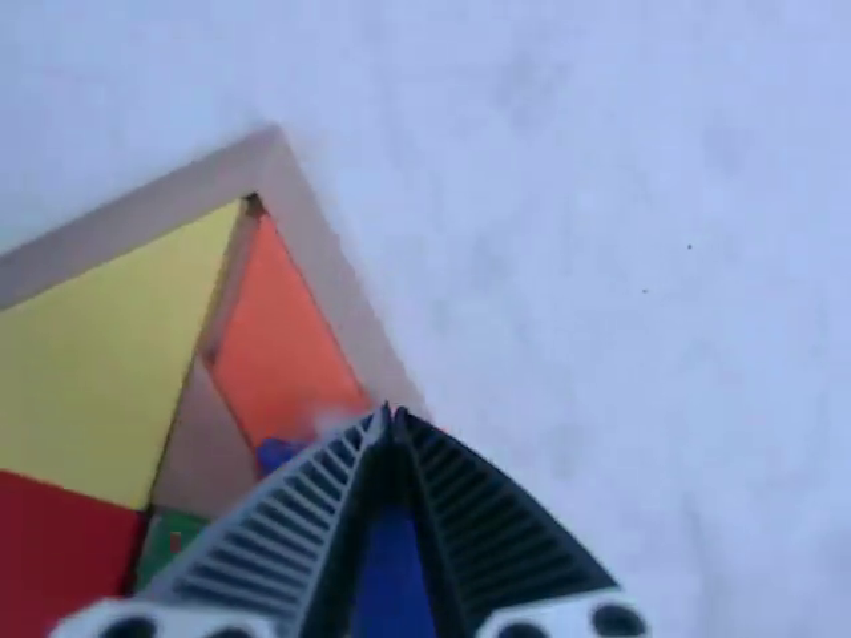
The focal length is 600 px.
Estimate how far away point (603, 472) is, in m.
0.140
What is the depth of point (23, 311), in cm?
11.9
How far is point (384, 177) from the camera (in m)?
0.128
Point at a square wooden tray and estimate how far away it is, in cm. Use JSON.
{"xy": [317, 254], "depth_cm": 12.0}
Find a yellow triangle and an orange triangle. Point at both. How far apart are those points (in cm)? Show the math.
Yellow triangle: at (108, 346), depth ≈ 12.0 cm
Orange triangle: at (281, 346), depth ≈ 12.2 cm
Offset across the image ≈ 3.4 cm
Depth offset = 12.2 - 12.0 = 0.2 cm
Total distance = √(offset across the image² + depth offset²) = √(3.4² + 0.2²) = 3.4 cm
